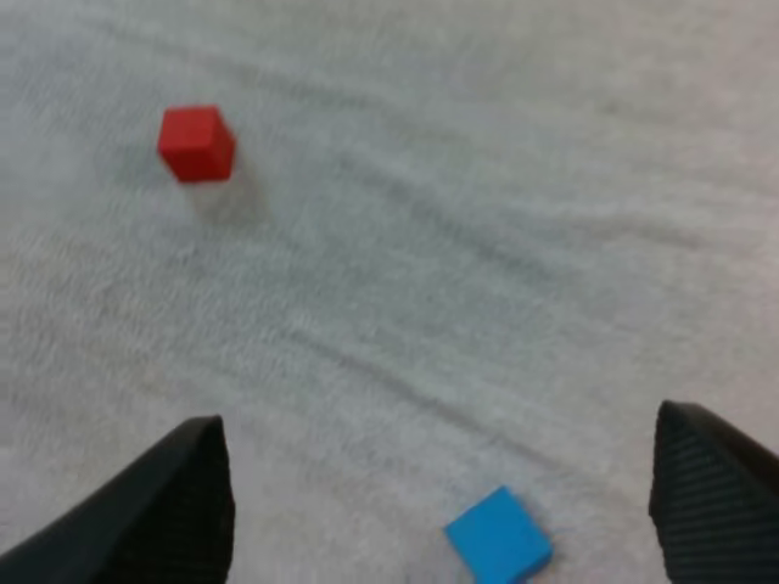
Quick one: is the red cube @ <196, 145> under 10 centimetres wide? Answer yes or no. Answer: yes
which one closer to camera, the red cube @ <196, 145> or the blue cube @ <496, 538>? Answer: the blue cube
